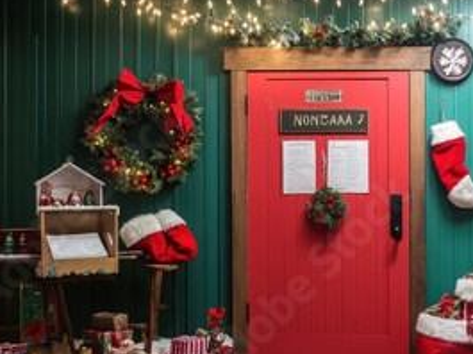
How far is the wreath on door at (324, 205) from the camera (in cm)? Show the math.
Edge pixels: (336, 189), (316, 226)
True size ~ 27.2 cm
Apparent size = sqrt((336 - 316)**2 + (226 - 189)**2) = 42 px
Focal length ~ 690 px
Depth = focal length * true size / apparent size = 690 * 27.2 / 42 = 446.9 cm
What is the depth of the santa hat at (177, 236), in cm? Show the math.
Edge pixels: (169, 209), (186, 262)
True size ~ 35.8 cm
Apparent size = sqrt((186 - 169)**2 + (262 - 209)**2) = 56 px
Depth = focal length * true size / apparent size = 690 * 35.8 / 56 = 441.1 cm
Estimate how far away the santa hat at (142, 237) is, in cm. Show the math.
Edge pixels: (153, 213), (154, 262)
True size ~ 30.5 cm
Apparent size = sqrt((154 - 153)**2 + (262 - 213)**2) = 49 px
Depth = focal length * true size / apparent size = 690 * 30.5 / 49 = 429.5 cm
